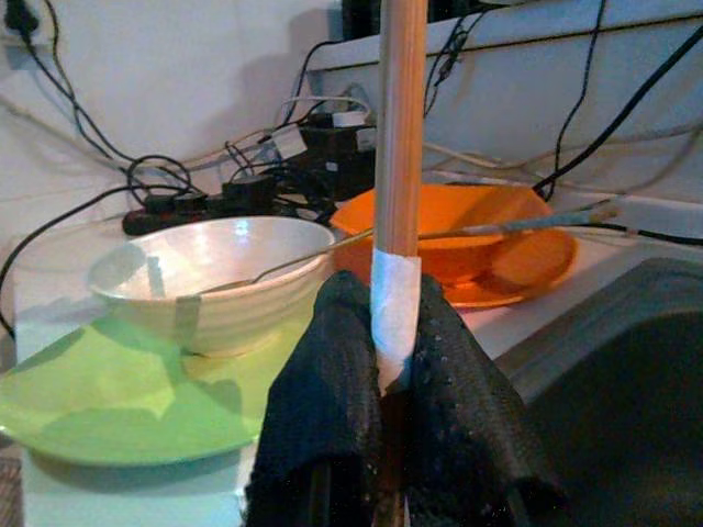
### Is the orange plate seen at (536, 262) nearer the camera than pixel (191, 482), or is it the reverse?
Pixel (191, 482).

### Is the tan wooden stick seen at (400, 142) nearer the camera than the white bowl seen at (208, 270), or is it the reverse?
The tan wooden stick.

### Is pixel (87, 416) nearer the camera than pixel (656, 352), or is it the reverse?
Pixel (87, 416).

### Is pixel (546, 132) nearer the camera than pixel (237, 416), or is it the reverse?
Pixel (237, 416).

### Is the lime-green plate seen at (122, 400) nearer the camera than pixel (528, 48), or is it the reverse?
The lime-green plate seen at (122, 400).

